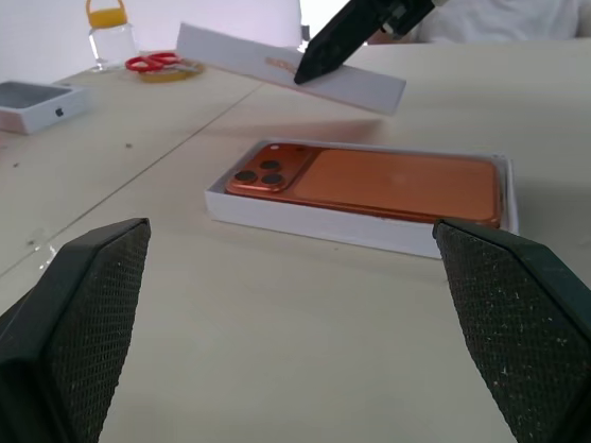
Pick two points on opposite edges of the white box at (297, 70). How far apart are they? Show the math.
True size: about 18.5 cm
Opposite edges: (179, 37), (400, 99)
Apparent size = sqrt((400 - 179)^2 + (99 - 37)^2) = 230 px
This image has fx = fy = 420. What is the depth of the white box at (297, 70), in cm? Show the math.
Depth = focal length * true size / apparent size = 420 * 18.5 / 230 = 33.8 cm
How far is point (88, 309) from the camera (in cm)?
6.8
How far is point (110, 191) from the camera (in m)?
0.329
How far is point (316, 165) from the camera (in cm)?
28.1
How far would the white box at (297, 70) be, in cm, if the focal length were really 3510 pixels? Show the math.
Depth = focal length * true size / apparent size = 3510 * 18.5 / 230 = 282.3 cm
